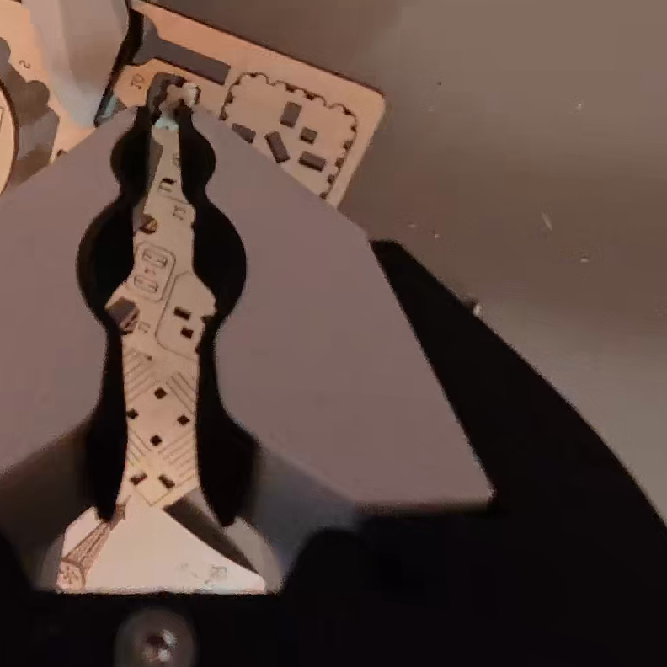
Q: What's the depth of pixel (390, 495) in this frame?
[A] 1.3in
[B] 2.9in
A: B
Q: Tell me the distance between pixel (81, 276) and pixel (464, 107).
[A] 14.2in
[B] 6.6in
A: B
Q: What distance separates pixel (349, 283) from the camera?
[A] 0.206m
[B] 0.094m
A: B
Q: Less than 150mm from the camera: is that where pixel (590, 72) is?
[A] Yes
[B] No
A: B
